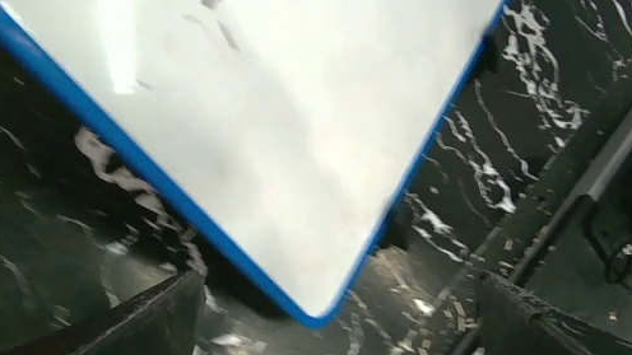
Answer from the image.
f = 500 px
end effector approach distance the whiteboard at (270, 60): 7 centimeters
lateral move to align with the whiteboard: 2 centimeters left
